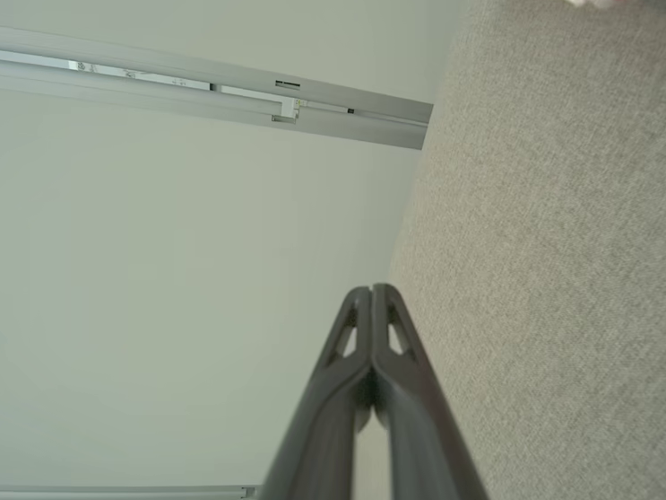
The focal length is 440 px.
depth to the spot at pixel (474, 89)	0.293 metres
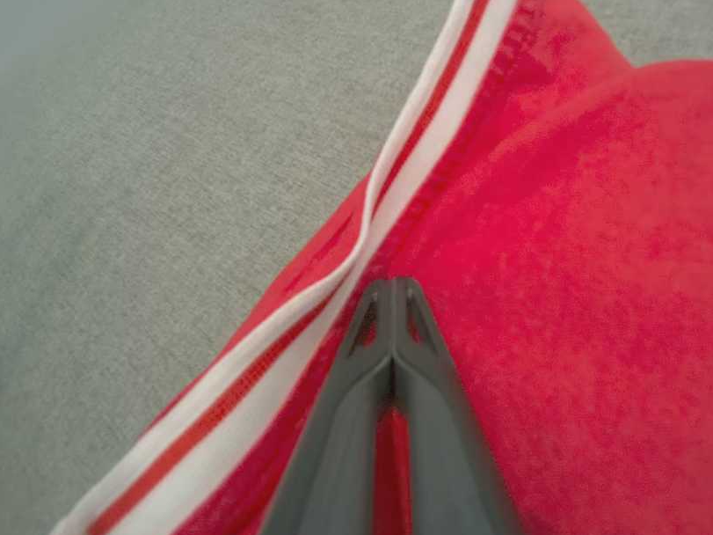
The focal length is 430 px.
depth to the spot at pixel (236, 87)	0.198 metres
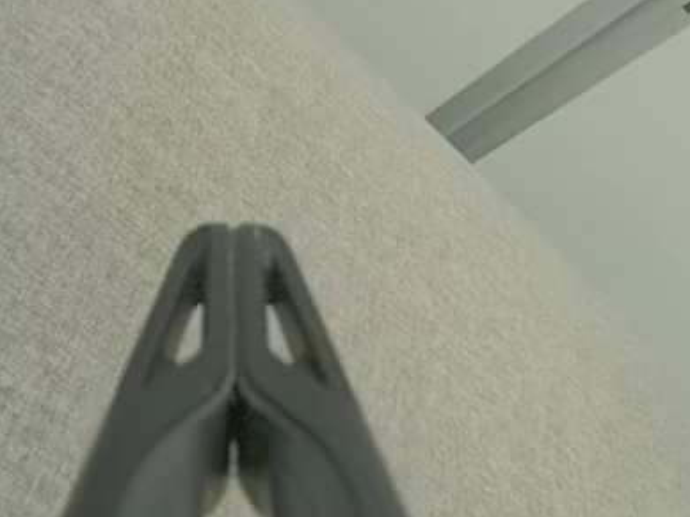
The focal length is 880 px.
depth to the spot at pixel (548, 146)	0.826 metres
